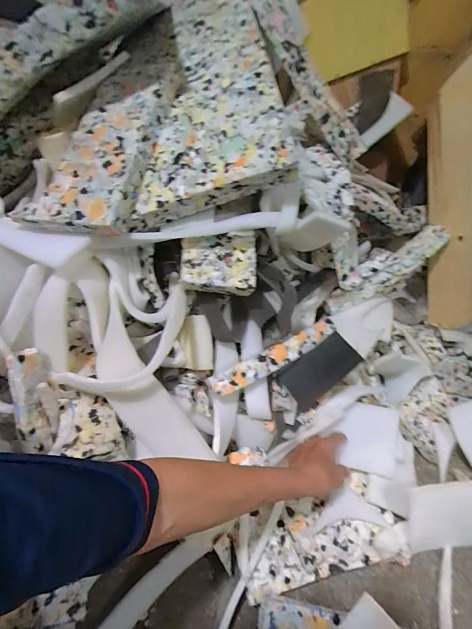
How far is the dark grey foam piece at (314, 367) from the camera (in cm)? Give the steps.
Endpoints: (289, 393), (353, 348)
Physical size ≈ 13.6 cm
Apparent size = √((353 − 289)² + (393 − 348)²) = 78 px
Focal length ≈ 330 px
Depth = focal length × physical size / apparent size = 330 × 13.6 / 78 = 57.5 cm
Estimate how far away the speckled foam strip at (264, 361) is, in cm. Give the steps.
Endpoints: (213, 391), (333, 324)
Physical size ≈ 23.0 cm
Apparent size = √((333 − 213)² + (391 − 324)²) = 137 px
Depth = focal length × physical size / apparent size = 330 × 23.0 / 137 = 55.4 cm
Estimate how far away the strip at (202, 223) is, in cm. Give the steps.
Endpoints: (128, 234), (297, 217)
Physical size ≈ 24.9 cm
Apparent size = √((297 − 128)² + (234 − 217)²) = 170 px
Depth = focal length × physical size / apparent size = 330 × 24.9 / 170 = 48.3 cm
